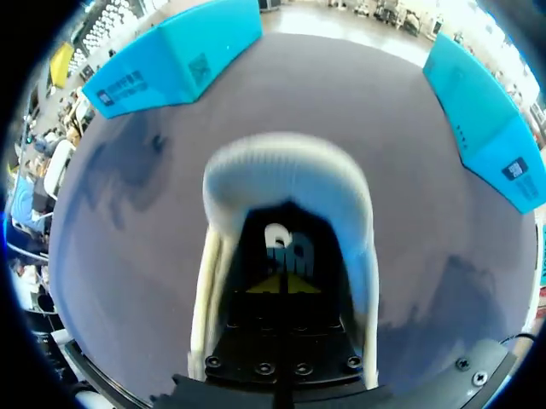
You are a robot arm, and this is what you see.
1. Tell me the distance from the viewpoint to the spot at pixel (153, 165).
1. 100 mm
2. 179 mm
2
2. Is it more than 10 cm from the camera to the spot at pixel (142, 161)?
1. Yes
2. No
1
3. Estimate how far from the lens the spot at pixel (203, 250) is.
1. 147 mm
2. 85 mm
1
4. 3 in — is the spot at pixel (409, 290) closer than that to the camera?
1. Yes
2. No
2
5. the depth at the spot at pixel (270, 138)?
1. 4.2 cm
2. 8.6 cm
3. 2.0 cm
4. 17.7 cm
4
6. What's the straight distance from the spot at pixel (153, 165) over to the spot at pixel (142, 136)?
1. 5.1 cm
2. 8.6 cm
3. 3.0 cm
2
